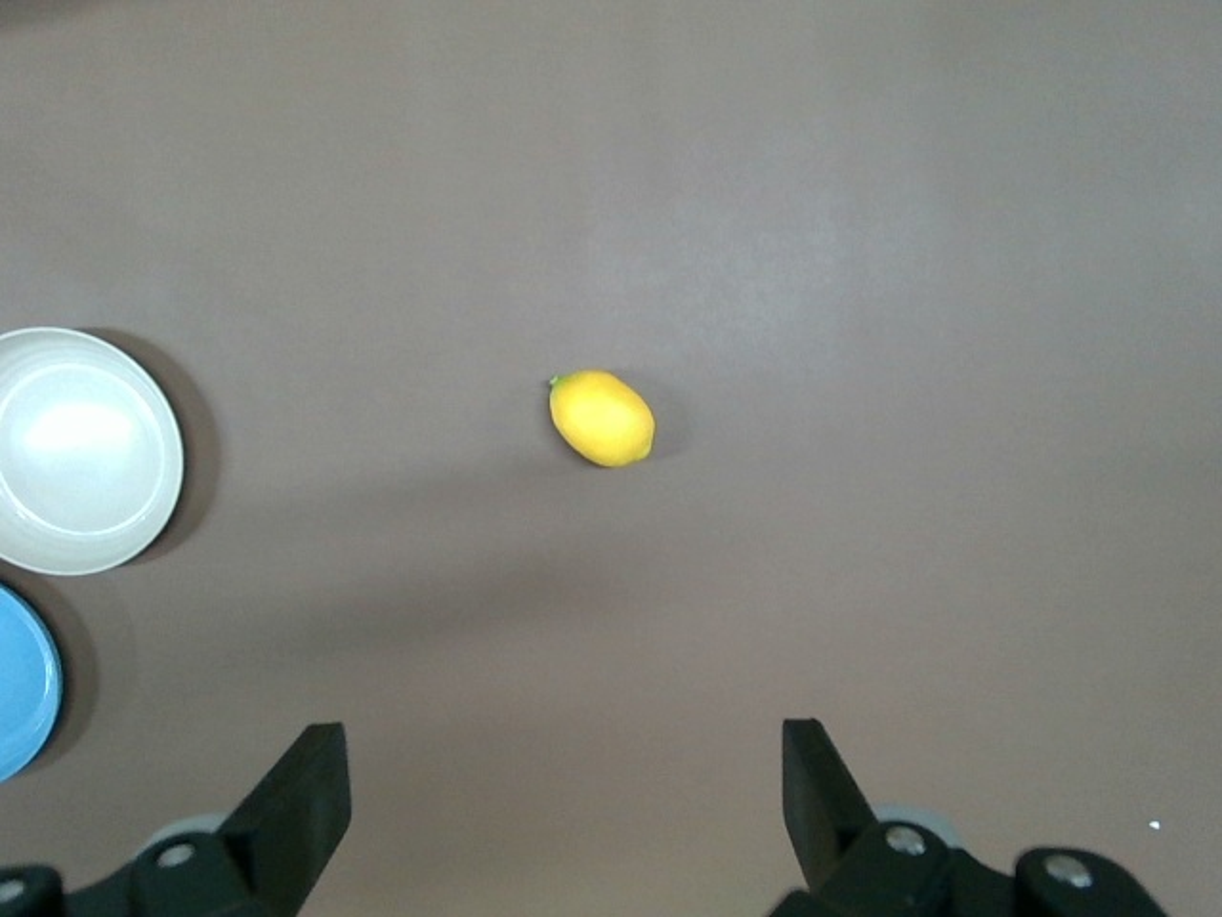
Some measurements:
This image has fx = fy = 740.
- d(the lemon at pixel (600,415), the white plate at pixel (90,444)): 415 mm
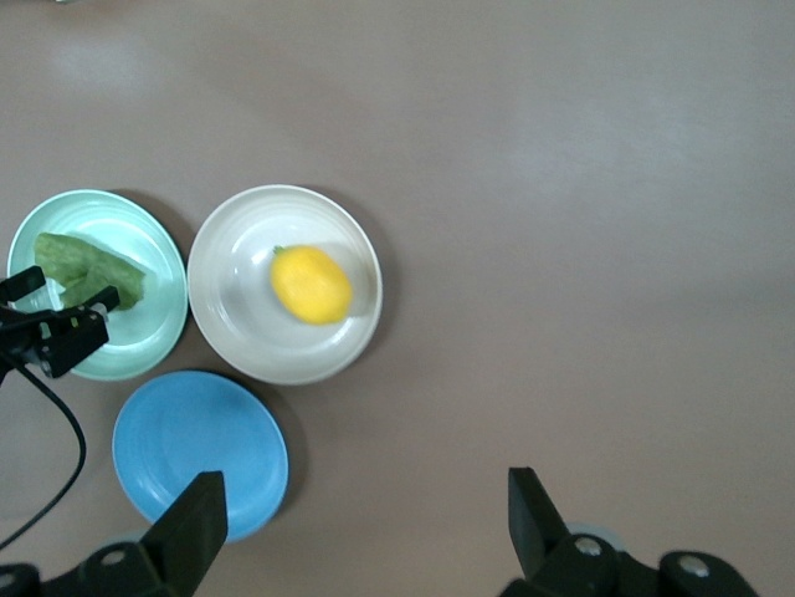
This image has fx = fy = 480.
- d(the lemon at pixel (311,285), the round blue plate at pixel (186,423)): 225 mm
